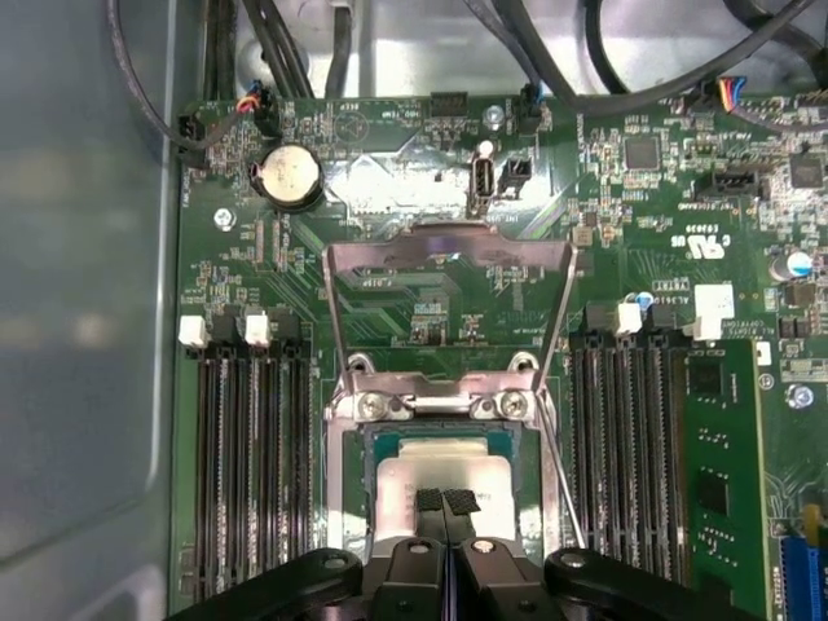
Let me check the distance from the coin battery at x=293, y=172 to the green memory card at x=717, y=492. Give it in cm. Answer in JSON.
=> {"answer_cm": 17}
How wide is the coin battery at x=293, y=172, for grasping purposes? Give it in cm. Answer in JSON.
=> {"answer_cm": 2}
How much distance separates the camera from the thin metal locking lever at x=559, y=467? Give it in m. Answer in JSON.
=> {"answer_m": 0.17}
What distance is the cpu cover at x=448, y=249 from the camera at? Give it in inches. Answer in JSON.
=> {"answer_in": 5}
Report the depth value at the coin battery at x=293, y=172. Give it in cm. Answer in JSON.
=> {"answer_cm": 17}
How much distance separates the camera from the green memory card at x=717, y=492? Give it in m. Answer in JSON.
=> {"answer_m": 0.15}
